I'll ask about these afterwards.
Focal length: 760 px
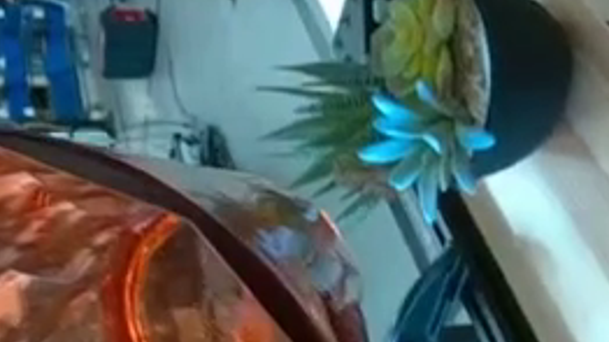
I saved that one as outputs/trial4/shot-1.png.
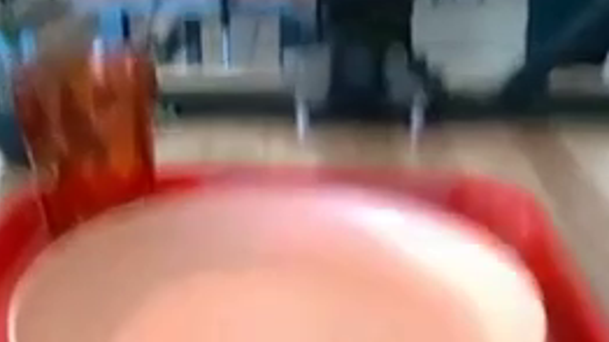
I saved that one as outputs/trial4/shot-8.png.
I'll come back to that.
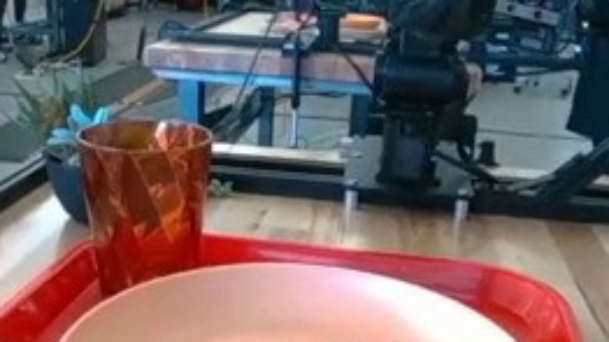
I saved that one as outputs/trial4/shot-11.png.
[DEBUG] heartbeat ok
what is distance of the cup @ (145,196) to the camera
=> 0.49m
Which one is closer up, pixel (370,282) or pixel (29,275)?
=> pixel (370,282)
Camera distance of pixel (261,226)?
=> 0.68m
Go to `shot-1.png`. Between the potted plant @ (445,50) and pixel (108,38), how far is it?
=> 4.99m
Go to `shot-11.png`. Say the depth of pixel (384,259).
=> 0.56m
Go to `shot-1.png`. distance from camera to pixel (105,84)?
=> 5.27m
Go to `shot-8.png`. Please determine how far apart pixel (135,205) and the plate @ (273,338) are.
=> 0.16m
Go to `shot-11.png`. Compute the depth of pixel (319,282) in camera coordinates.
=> 0.49m
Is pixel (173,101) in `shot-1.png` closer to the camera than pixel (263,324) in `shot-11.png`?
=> no
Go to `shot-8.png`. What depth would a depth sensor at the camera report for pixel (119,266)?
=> 0.42m
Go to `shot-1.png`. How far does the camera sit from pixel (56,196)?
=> 0.13m
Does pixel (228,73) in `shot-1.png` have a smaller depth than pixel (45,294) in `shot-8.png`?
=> no
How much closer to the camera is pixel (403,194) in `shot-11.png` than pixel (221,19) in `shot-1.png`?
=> 3.02m
